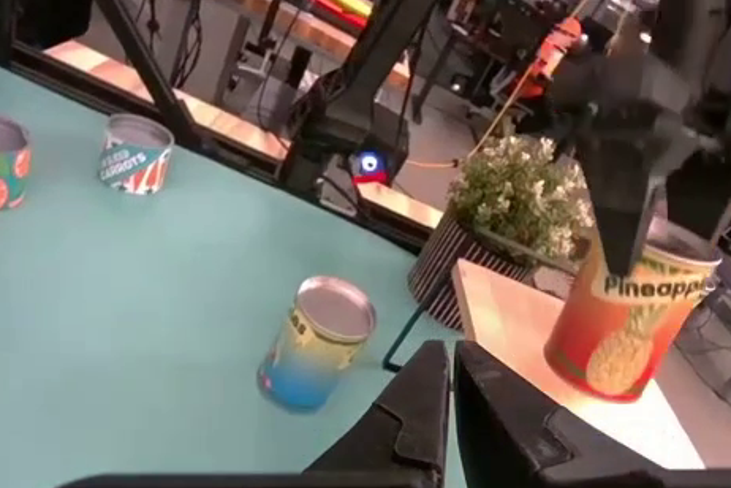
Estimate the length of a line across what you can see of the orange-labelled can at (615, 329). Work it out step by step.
True size ≈ 12.7 cm
Edge pixels: (584, 392), (669, 223)
Size in the image = √((669 - 584)² + (392 - 223)²) = 189 px
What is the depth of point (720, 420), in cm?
272.2
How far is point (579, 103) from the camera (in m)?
0.239
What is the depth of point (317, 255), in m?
0.618
